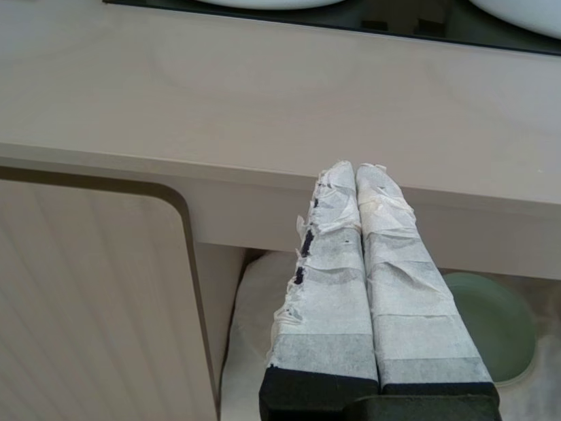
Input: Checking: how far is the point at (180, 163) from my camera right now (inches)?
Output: Approximately 12.9 inches.
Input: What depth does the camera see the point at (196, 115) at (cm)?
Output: Approximately 37.2 centimeters.
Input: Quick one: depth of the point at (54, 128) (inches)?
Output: Approximately 13.8 inches.
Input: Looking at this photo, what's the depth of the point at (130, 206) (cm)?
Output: Approximately 36.1 centimeters.
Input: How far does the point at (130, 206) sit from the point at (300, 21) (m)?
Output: Approximately 0.308 meters.
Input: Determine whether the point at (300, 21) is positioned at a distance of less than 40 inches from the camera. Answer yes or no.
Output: Yes.
